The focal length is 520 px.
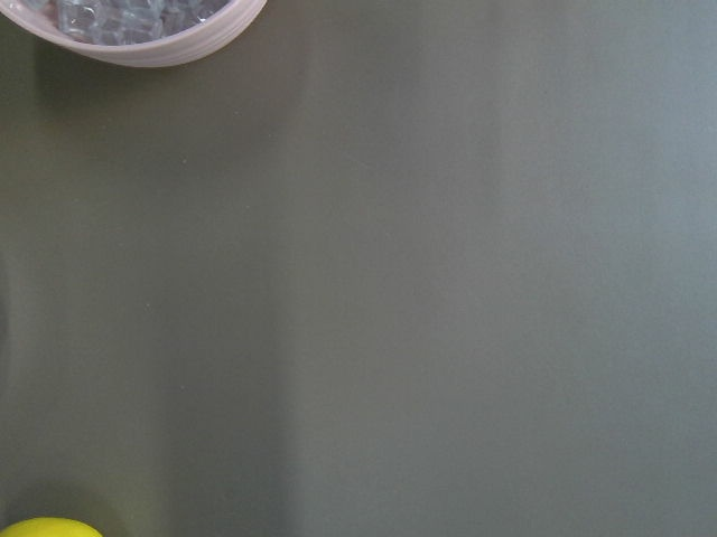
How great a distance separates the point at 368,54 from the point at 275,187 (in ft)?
0.39

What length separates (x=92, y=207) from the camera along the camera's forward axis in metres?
0.38

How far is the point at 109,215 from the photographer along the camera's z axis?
0.38 meters

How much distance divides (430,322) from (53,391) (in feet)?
0.91

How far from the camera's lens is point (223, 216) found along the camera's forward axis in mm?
376

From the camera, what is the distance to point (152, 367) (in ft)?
1.22

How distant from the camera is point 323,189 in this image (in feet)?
1.23

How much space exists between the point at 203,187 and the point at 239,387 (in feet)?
0.48

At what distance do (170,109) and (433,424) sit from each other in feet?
0.97

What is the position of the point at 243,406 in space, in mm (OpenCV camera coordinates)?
(-83, 100, 371)

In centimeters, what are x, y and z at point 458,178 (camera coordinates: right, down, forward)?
(7.1, -6.4, 37.4)

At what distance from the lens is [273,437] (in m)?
0.37

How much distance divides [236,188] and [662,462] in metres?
0.36

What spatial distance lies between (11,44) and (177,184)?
0.16m

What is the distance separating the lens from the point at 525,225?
1.223 ft

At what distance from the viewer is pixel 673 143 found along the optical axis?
373mm

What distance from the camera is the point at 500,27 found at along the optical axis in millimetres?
377

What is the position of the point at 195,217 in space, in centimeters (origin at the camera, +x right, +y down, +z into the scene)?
(-11.9, -3.6, 37.6)
